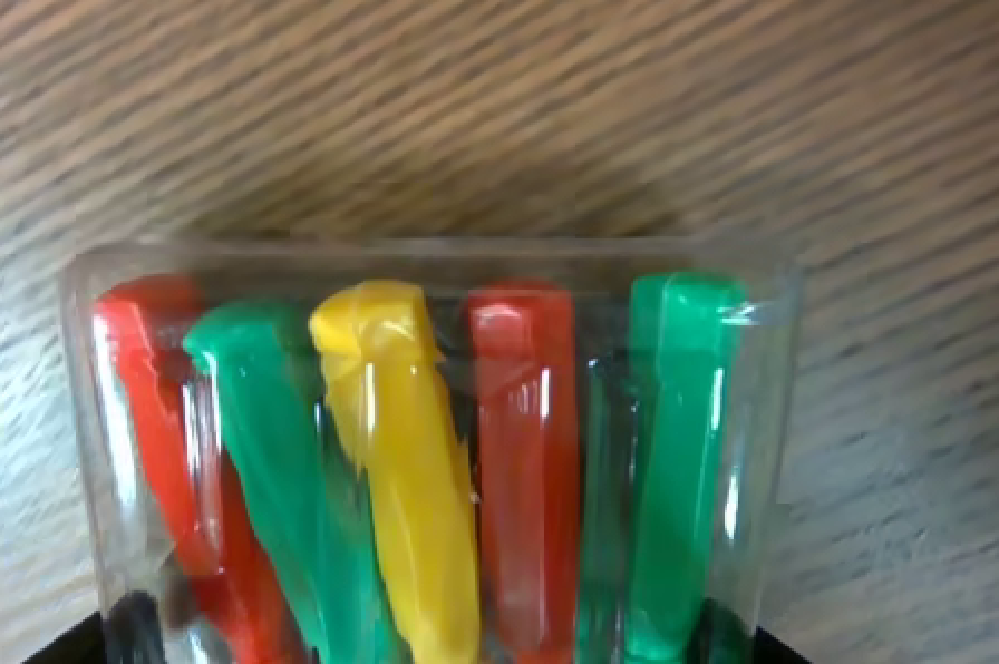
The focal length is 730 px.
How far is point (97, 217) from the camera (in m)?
0.086
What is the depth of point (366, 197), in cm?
8.4
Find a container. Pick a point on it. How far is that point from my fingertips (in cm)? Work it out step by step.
Where the fingertips would meet: at (424, 632), depth ≈ 9.5 cm
Container: at (429, 435), depth ≈ 7.2 cm
Forward = object depth - fingertip depth = 7.2 - 9.5 = -2.3 cm
Right of the fingertips ≈ 0.1 cm
Down from the fingertips ≈ -2.8 cm
Straight-line distance = √(forward² + right² + down²) = √((-2.3)² + 0.1² + (-2.8)²) = 3.6 cm
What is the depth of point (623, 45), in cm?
8.0
